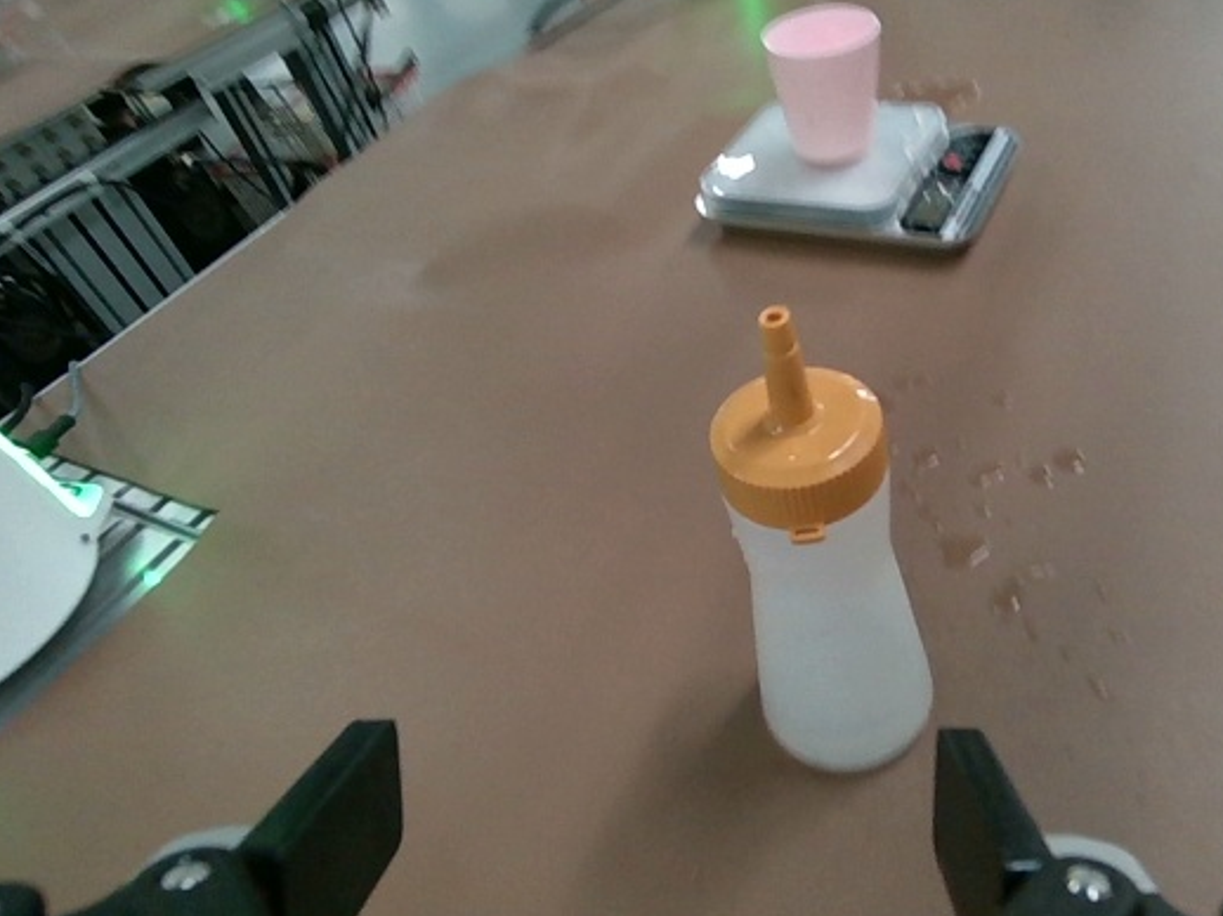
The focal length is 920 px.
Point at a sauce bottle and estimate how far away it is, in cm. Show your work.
Position in the image: (825, 574)
Edge pixels: (741, 554), (889, 524)
Span in the image = √((889 - 741)² + (554 - 524)²) = 151 px
Real span ≈ 4.8 cm
Distance = focal length · real span / span in the image = 920 · 4.8 / 151 = 29.2 cm
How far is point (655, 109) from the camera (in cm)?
84.2
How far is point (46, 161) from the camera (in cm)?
126.8
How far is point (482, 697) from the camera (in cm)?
41.4
